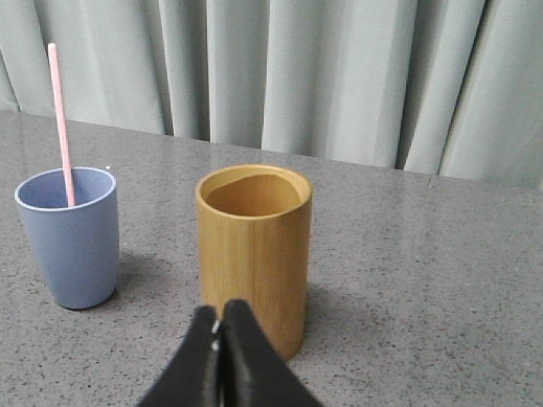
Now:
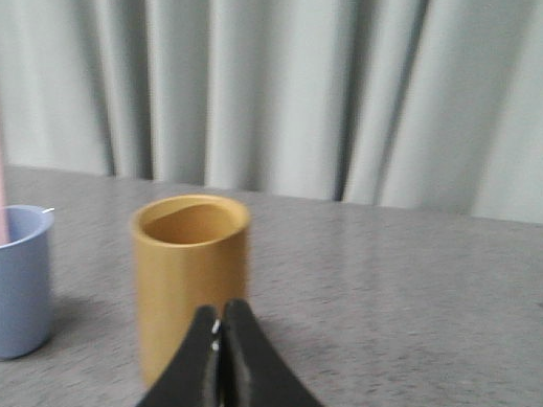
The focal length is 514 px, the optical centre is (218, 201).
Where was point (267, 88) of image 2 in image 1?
[330, 49]
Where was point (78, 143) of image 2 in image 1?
[137, 101]
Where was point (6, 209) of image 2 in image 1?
[73, 170]
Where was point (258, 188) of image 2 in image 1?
[314, 152]
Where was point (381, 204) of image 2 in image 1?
[443, 174]
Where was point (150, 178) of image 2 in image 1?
[205, 138]
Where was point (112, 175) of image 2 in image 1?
[167, 133]
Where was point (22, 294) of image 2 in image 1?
[94, 251]
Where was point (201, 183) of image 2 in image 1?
[256, 146]
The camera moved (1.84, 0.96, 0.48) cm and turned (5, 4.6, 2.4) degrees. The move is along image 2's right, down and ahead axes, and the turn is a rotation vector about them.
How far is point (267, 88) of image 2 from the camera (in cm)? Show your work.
Match in image 1: (330, 49)
Lens distortion: small
With the camera's turn undone = (330, 49) rotated by (-5, -4.6, -2.4) degrees = (280, 95)
Parallax in x = 280 - 267 = 13 px
Pixels from centre = 280 - 218 = 62 px
Depth = (focal length * move right - pixels from centre * move ahead) / parallax = (514 * 1.84 - 62 * 0.48) / 13 = (945.76 - 29.76) / 13 = 916 / 13 = 70.5 cm
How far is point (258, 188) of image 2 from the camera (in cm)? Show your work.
Match in image 1: (314, 152)
Lens distortion: small
With the camera's turn undone = (314, 152) rotated by (-5, -4.6, -2.4) degrees = (270, 194)
Parallax in x = 270 - 258 = 12 px
Pixels from centre = 270 - 218 = 52 px
Depth = (focal length * move right - pixels from centre * move ahead) / parallax = (514 * 1.84 - 52 * 0.48) / 12 = (945.76 - 24.96) / 12 = 920.8 / 12 = 76.7 cm
